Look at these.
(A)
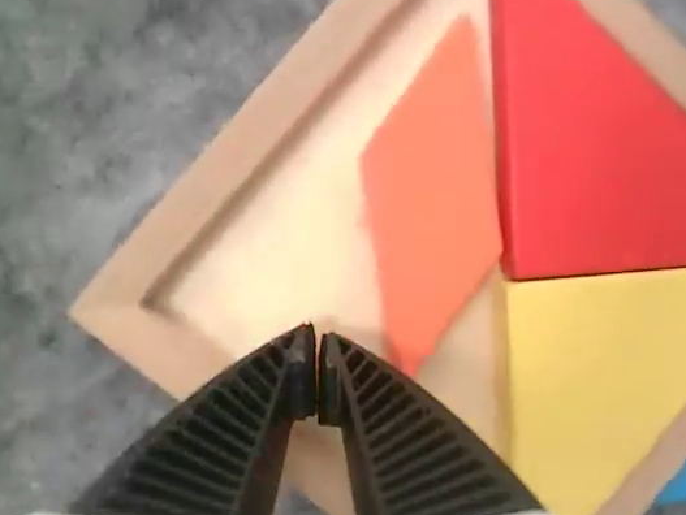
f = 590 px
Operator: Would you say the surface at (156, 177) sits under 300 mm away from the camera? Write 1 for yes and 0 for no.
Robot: 1
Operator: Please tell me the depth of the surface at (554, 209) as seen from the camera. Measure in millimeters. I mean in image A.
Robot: 117 mm
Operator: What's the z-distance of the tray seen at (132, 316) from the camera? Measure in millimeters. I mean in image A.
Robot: 116 mm
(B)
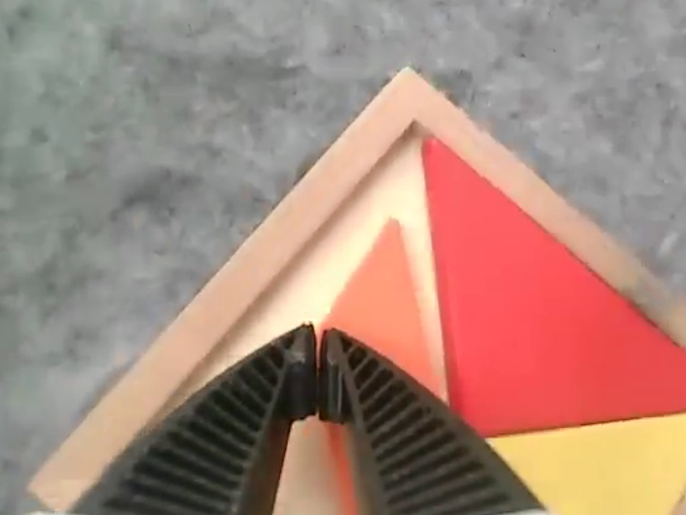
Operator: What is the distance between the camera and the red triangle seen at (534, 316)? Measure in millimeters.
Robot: 132 mm
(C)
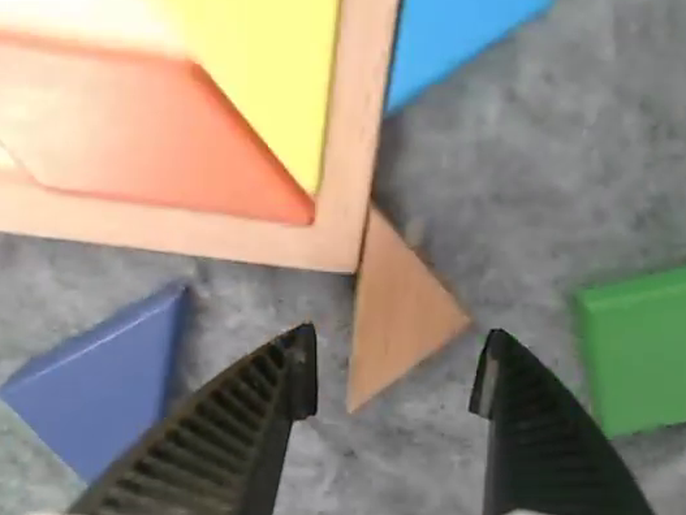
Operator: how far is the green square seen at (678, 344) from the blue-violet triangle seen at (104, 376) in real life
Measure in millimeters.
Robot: 119 mm
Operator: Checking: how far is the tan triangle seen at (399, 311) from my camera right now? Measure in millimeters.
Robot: 119 mm
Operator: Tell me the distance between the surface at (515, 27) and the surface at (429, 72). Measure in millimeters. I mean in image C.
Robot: 16 mm
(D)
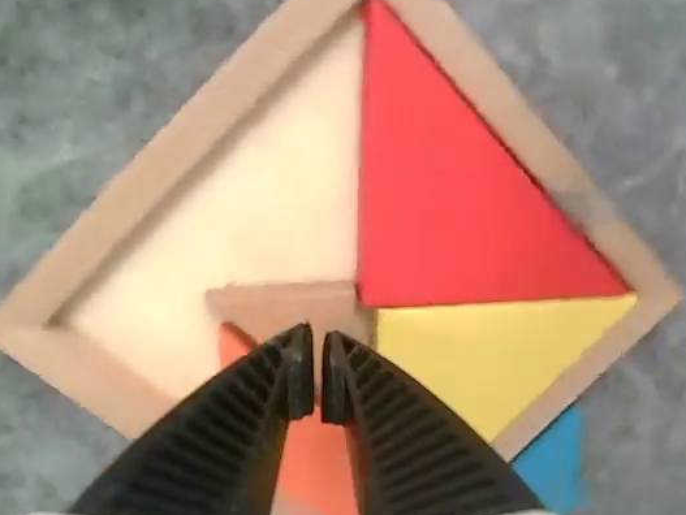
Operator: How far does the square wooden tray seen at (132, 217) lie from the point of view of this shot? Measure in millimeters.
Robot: 131 mm
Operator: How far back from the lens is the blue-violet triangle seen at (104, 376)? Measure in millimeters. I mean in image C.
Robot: 124 mm
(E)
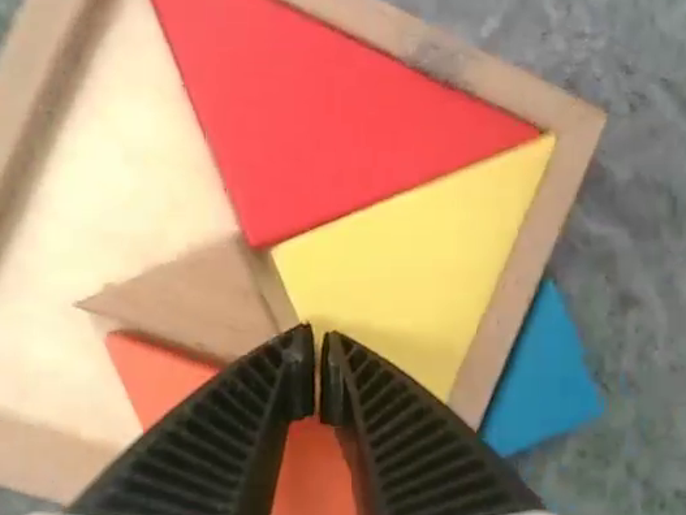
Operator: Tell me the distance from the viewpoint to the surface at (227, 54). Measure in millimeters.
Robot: 120 mm
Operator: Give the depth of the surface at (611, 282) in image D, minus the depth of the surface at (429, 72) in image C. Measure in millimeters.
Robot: 46 mm
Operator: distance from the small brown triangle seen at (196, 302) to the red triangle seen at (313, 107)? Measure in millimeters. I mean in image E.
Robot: 49 mm
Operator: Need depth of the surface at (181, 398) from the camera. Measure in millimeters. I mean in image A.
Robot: 116 mm
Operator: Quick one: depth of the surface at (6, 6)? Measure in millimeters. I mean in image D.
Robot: 123 mm
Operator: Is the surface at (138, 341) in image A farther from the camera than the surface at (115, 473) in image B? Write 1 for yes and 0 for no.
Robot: 1
